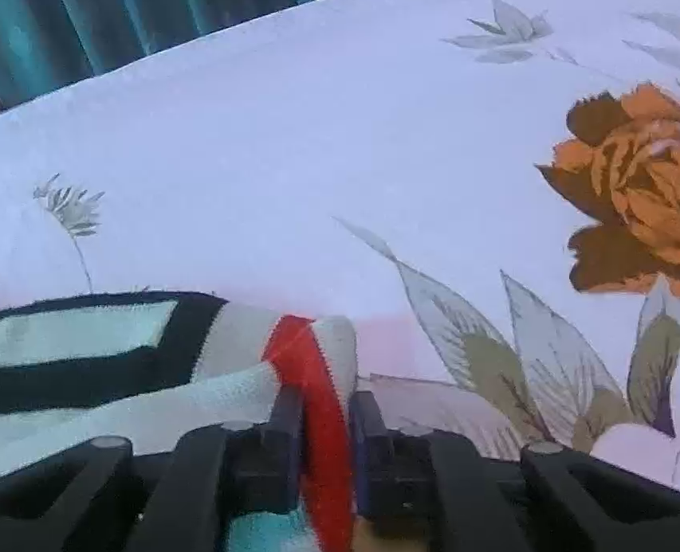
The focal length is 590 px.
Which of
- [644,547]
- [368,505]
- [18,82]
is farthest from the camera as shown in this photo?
[18,82]

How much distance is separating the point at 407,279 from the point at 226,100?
0.150 m

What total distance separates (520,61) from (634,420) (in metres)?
0.175

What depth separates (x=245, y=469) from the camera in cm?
9.3

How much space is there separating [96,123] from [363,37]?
0.150 meters

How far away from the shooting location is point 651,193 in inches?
7.03

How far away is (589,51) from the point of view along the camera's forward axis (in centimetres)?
24.1

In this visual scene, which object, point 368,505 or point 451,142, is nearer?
point 368,505

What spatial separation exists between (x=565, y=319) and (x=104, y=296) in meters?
0.149

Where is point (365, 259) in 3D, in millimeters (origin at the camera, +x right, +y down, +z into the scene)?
(8, -5, 189)

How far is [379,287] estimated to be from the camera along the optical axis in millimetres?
180

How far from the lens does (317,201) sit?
0.697 ft

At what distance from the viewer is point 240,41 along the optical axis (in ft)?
1.048

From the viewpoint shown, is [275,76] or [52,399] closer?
[52,399]

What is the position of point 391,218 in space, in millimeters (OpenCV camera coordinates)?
(17, -19, 199)

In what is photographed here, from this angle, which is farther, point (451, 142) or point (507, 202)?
point (451, 142)

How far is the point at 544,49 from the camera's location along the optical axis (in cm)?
24.9

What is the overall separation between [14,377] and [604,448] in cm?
18.2

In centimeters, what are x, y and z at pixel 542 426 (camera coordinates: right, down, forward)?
(5.0, 3.7, 13.9)

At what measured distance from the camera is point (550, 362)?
150 mm

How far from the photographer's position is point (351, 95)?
255 mm

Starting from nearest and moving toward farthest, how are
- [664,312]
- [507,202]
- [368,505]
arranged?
[368,505]
[664,312]
[507,202]

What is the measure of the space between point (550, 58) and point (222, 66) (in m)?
0.170
